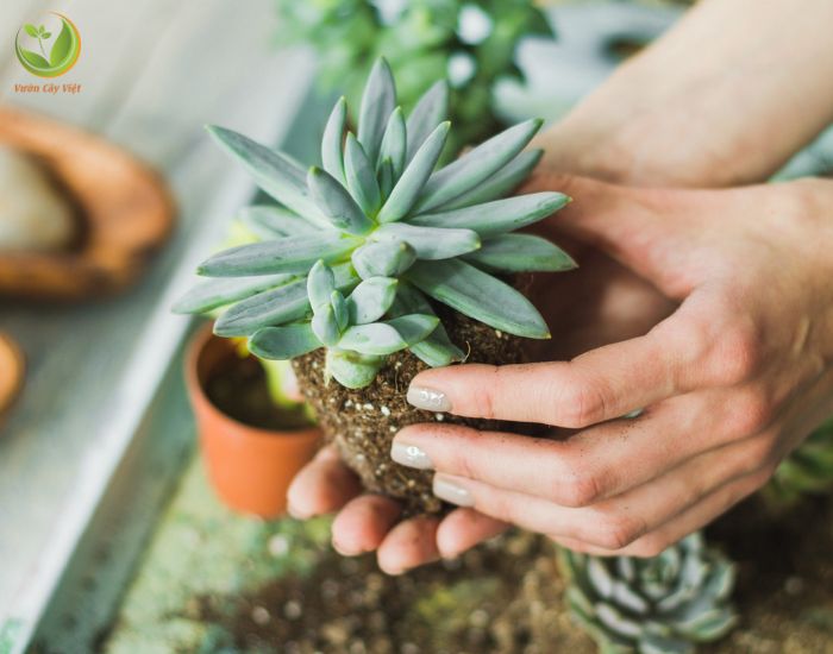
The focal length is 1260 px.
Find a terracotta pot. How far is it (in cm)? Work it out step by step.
Pixel: (240, 444)
Endpoints: (190, 344), (283, 513)
Span in the image = sqrt((283 - 190)^2 + (513 - 344)^2) = 193 px
Actual span ≈ 7.3 cm
Depth = focal length * actual span / span in the image = 1260 * 7.3 / 193 = 47.7 cm
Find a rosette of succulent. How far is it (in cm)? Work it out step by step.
Pixel: (382, 266)
Endpoints: (325, 431), (446, 88)
Span in the image = sqrt((446 - 325)^2 + (431 - 88)^2) = 364 px
Actual span ≈ 9.9 cm
Depth = focal length * actual span / span in the image = 1260 * 9.9 / 364 = 34.3 cm
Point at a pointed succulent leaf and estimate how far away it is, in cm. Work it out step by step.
Pixel: (279, 256)
Endpoints: (196, 269), (359, 241)
Span in the image = sqrt((359 - 196)^2 + (269 - 241)^2) = 165 px
Actual span ≈ 4.4 cm
Depth = focal length * actual span / span in the image = 1260 * 4.4 / 165 = 33.6 cm
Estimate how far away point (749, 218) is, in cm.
38.7
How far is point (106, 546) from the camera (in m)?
0.472
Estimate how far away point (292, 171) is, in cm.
35.5
